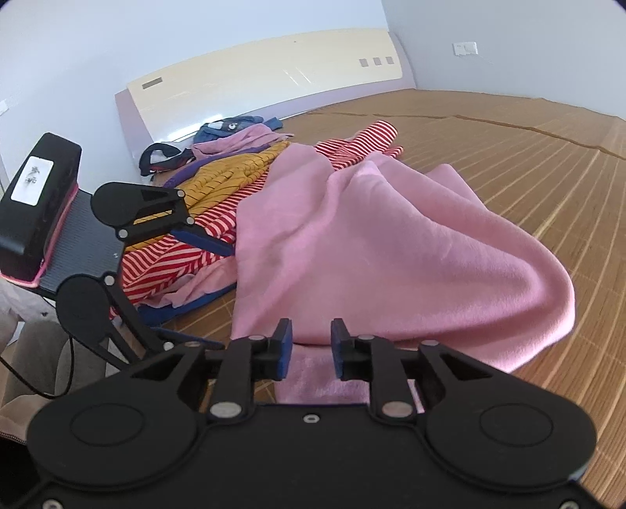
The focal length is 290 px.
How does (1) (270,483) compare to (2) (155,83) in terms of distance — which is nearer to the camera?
(1) (270,483)

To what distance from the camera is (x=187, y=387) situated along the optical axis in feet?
0.222

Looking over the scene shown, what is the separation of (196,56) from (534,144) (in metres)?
1.589

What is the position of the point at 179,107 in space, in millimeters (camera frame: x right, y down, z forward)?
(-707, -780, 1240)

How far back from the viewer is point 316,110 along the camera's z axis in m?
1.491

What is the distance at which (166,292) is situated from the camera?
0.312 m

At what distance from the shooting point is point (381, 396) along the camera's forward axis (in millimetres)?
62

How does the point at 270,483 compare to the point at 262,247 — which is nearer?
the point at 270,483

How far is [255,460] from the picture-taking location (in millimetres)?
44

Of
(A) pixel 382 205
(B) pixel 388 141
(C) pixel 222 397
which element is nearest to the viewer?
(C) pixel 222 397

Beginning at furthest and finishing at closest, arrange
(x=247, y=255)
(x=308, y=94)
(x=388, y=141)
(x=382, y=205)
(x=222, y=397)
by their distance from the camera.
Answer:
(x=308, y=94)
(x=388, y=141)
(x=247, y=255)
(x=382, y=205)
(x=222, y=397)

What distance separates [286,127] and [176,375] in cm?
126.8

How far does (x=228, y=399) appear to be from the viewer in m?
0.061

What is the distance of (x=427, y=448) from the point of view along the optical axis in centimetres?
4.5

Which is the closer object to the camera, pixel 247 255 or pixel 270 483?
pixel 270 483

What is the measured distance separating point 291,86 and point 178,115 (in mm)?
653

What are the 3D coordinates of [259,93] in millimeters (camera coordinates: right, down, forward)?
(-311, -909, 1396)

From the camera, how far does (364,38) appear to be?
154.5 cm

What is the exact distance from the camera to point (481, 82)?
1.336 meters

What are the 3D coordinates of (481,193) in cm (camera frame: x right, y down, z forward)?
(23.4, -9.2, 35.7)

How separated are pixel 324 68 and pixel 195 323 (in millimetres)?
1735

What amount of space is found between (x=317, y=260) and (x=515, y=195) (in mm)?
298

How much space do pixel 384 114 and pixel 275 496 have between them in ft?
3.880
